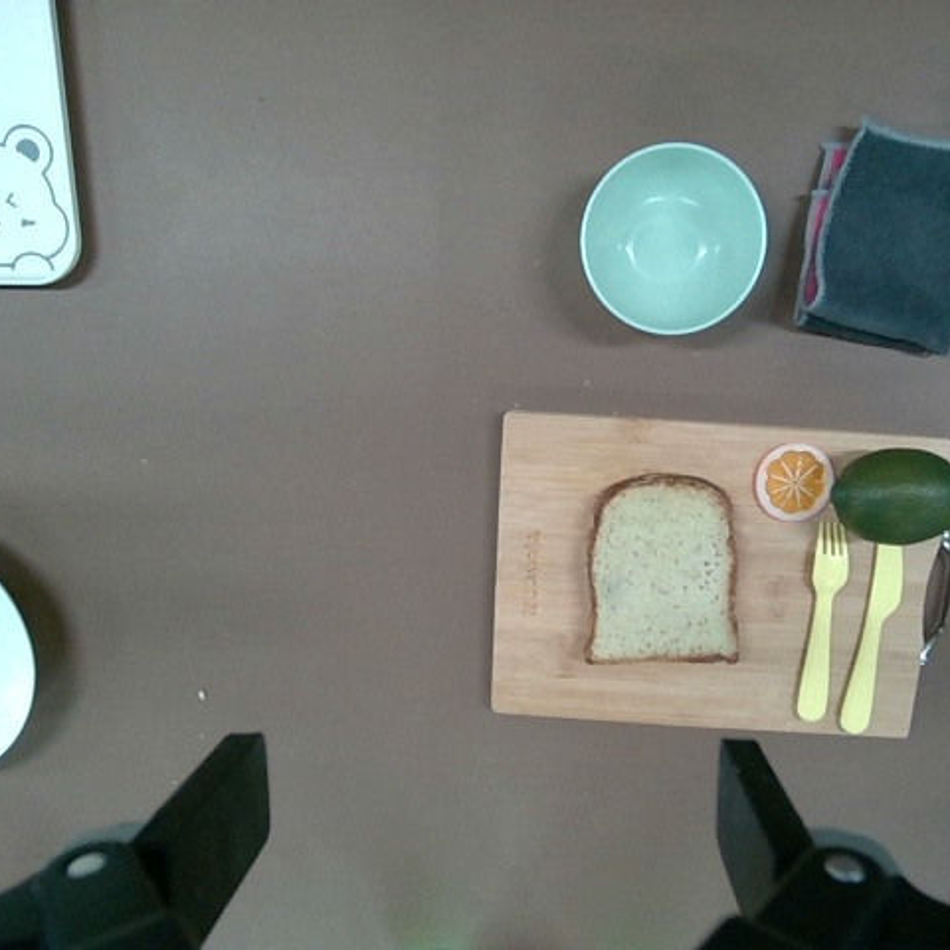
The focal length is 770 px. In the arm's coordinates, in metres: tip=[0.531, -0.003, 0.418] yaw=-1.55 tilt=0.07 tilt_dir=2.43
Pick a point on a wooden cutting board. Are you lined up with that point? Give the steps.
Wooden cutting board: pixel (561, 460)
Going straight down, the gripper lands at: (556, 467)
Error right in the picture ≈ 0.003 m
Error up in the picture ≈ 0.006 m
Picture right, in the arm's axes = (cos(yaw), sin(yaw)) = (cos(-1.55), sin(-1.55)) = (0.021, -1.000)
Picture up, in the arm's axes = (-sin(yaw), cos(yaw)) = (1.000, 0.021)
Move = error right · picture right + error up · picture up = 0.003 · (0.021, -1.000) + 0.006 · (1.000, 0.021) = (0.006, -0.003) m
New position = tip + move = (0.531, -0.003) + (0.006, -0.003) = (0.537, -0.006) m
Length of the move = √(0.006² + (-0.003)²) = 0.007 m
Lined up (within 0.02 m)? 0.007 < 0.02, so yes
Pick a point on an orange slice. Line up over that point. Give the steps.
Orange slice: pixel (794, 474)
Going straight down, the gripper lands at: (556, 467)
Error right in the picture ≈ 0.173 m
Error up in the picture ≈ -0.004 m
Picture right, in the arm's axes = (cos(yaw), sin(yaw)) = (cos(-1.55), sin(-1.55)) = (0.021, -1.000)
Picture up, in the arm's axes = (-sin(yaw), cos(yaw)) = (1.000, 0.021)
Move = error right · picture right + error up · picture up = 0.173 · (0.021, -1.000) + (-0.004) · (1.000, 0.021) = (0.000, -0.173) m
New position = tip + move = (0.531, -0.003) + (0.000, -0.173) = (0.531, -0.176) m
Length of the move = √(0.000² + (-0.173)²) = 0.173 m
Lined up before moving (within 0.02 m)? 0.173 ≥ 0.02, so no
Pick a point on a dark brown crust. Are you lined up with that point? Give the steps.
Dark brown crust: pixel (671, 479)
Going straight down, the gripper lands at: (556, 467)
Error right in the picture ≈ 0.083 m
Error up in the picture ≈ -0.007 m
Picture right, in the arm's axes = (cos(yaw), sin(yaw)) = (cos(-1.55), sin(-1.55)) = (0.021, -1.000)
Picture up, in the arm's axes = (-sin(yaw), cos(yaw)) = (1.000, 0.021)
Move = error right · picture right + error up · picture up = 0.083 · (0.021, -1.000) + (-0.007) · (1.000, 0.021) = (-0.005, -0.083) m
New position = tip + move = (0.531, -0.003) + (-0.005, -0.083) = (0.526, -0.086) m
Length of the move = √((-0.005)² + (-0.083)²) = 0.083 m
Lined up (within 0.02 m)? 0.083 ≥ 0.02, so no
